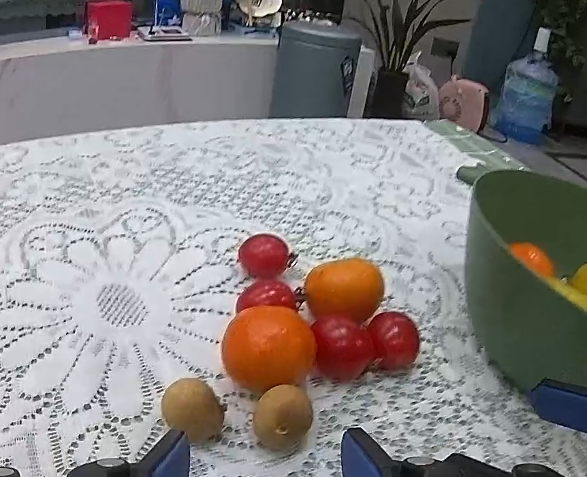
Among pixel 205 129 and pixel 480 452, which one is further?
pixel 205 129

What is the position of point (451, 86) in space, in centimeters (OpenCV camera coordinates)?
(70.2, -69.7, 214.0)

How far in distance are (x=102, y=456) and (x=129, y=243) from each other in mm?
169

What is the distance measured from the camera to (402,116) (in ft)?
6.85

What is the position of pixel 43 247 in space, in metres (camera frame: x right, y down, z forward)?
(-0.168, 0.001, 0.315)

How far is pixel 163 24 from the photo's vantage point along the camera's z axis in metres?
1.64

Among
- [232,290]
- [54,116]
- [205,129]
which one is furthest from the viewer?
[54,116]

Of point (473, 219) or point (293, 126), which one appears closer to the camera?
point (473, 219)

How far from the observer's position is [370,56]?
5.984 feet

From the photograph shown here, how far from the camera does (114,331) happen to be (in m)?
0.26

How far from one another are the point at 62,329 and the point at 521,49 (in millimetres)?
2819

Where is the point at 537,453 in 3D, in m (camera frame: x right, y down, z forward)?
(0.133, 0.109, 0.231)

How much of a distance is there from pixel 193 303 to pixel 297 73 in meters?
1.35

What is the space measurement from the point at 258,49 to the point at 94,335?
4.960ft

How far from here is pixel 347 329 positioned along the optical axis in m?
0.25

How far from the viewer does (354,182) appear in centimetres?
47.1

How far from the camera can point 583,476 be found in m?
0.22

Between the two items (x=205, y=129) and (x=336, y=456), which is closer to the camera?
(x=336, y=456)

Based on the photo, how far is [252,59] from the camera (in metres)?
1.61

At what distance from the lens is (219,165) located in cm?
45.9

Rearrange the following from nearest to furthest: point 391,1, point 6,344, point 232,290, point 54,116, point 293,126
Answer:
point 6,344 < point 232,290 < point 293,126 < point 54,116 < point 391,1

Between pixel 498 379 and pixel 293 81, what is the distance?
139.7 centimetres

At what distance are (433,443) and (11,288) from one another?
257 millimetres
